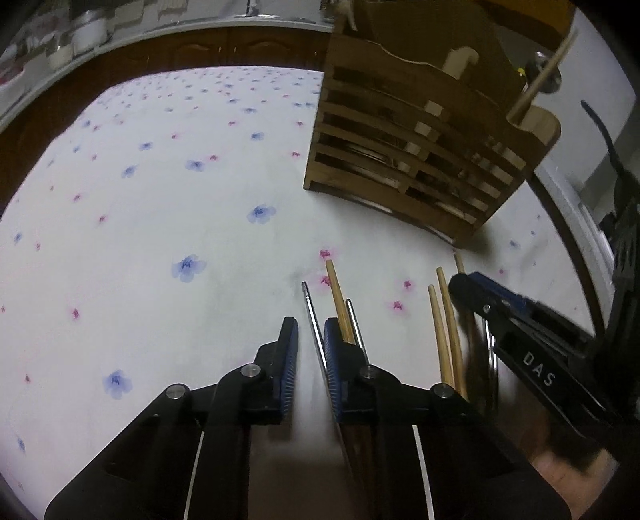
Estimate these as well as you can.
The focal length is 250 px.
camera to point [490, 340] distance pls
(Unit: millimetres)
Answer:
~140 millimetres
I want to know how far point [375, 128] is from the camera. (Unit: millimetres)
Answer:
~126 millimetres
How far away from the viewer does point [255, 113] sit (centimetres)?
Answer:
~23.0 centimetres
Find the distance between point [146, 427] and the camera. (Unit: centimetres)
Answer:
~5.0 centimetres
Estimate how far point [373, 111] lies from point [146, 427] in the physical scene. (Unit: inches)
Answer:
~6.9 inches
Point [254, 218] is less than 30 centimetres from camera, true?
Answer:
yes
